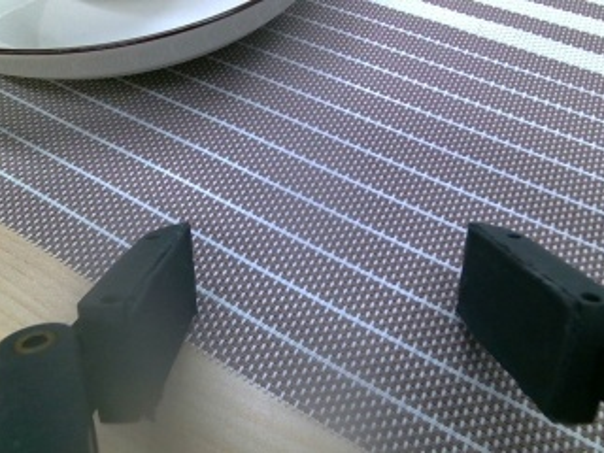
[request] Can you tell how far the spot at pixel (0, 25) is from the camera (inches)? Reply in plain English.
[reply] It's 5.9 inches away.
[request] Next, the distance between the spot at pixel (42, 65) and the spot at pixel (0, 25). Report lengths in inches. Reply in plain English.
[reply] I'd say 2.6 inches.
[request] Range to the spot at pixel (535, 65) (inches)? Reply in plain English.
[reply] About 6.1 inches.
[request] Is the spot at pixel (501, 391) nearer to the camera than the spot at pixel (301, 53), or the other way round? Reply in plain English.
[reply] Looks like the spot at pixel (501, 391).
